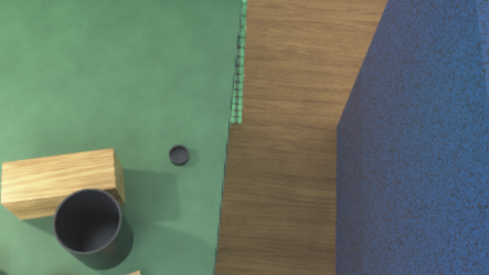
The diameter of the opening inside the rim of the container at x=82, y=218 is 0.103 m.
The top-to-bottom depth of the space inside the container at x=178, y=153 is 0.012 m.
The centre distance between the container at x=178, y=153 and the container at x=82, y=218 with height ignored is 0.210 m.
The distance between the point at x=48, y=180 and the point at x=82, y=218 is 0.095 m.
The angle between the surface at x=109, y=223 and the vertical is 90 degrees.
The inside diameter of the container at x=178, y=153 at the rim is 0.033 m.
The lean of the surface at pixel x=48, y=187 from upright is 90 degrees.
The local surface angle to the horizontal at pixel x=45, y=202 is 89 degrees.
